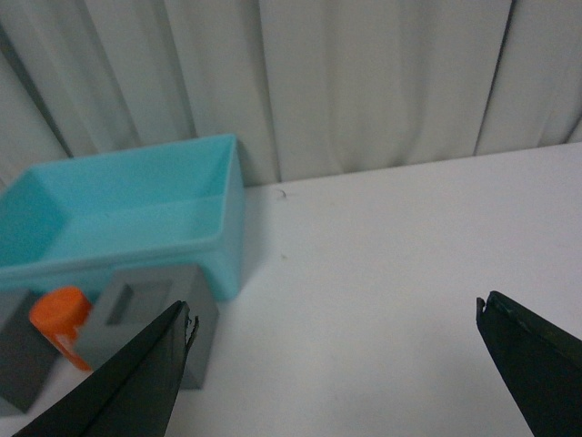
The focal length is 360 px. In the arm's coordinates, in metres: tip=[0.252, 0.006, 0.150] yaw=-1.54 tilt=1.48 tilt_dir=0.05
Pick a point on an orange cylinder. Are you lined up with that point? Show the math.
Orange cylinder: at (59, 313)
Going straight down, the gripper lands: below the picture
Offset right in the picture ~ -0.243 m
Offset up in the picture ~ 0.151 m
Picture right, in the arm's axes = (cos(yaw), sin(yaw)) = (cos(-1.54), sin(-1.54)) = (0.031, -1.000)
Picture up, in the arm's axes = (-sin(yaw), cos(yaw)) = (1.000, 0.031)
Move = offset right * picture right + offset up * picture up = -0.243 * (0.031, -1.000) + 0.151 * (1.000, 0.031) = (0.143, 0.248) m
Goal = tip + move = (0.252, 0.006) + (0.143, 0.248) = (0.395, 0.254) m
Distance to move = sqrt(0.143**2 + 0.248**2) = 0.286 m
Lined up (within 0.02 m)? 0.286 >= 0.02, so no
